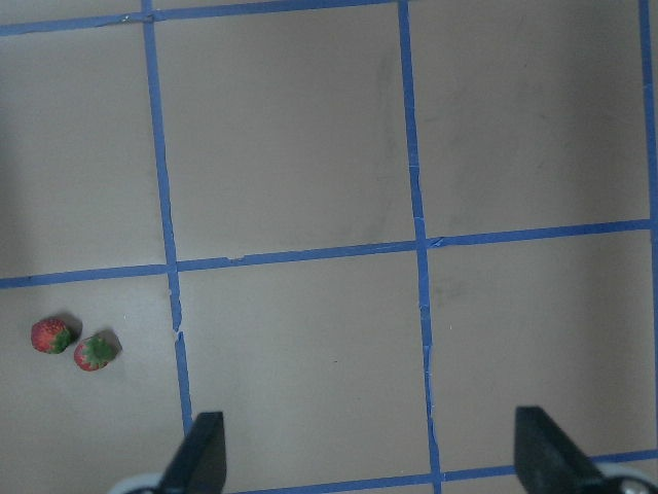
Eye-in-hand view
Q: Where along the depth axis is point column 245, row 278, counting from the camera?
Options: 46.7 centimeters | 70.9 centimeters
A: 46.7 centimeters
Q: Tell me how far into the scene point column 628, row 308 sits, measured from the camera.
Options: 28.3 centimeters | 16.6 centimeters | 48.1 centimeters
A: 48.1 centimeters
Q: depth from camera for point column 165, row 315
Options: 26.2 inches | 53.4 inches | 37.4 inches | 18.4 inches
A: 18.4 inches
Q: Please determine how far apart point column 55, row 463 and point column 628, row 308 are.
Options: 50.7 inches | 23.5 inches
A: 23.5 inches
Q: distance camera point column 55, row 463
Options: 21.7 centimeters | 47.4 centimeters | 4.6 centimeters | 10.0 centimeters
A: 47.4 centimeters
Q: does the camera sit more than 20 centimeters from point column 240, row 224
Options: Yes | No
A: Yes
